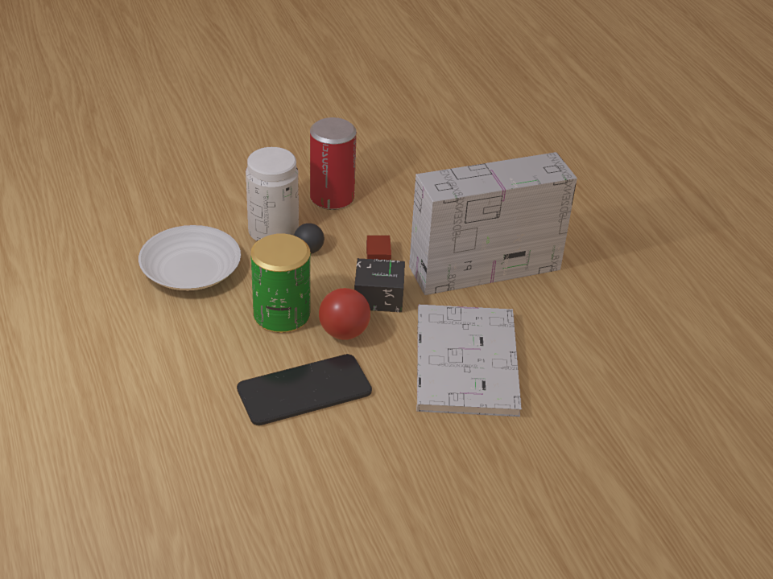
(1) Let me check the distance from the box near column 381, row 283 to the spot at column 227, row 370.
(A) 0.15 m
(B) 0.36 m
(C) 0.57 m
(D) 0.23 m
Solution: D
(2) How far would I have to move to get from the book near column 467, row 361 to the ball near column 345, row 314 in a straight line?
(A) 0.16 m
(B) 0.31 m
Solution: A
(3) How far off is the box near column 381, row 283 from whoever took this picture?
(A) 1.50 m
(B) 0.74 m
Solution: A
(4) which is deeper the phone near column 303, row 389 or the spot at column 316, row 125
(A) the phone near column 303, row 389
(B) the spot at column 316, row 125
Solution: B
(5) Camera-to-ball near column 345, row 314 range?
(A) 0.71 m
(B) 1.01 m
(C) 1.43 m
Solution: C
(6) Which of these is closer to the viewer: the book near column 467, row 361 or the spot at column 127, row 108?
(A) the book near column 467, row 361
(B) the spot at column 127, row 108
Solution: A
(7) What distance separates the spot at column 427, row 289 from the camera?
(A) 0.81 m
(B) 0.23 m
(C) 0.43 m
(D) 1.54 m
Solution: D
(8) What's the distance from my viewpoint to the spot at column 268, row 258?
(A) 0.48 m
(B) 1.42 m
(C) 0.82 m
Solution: B
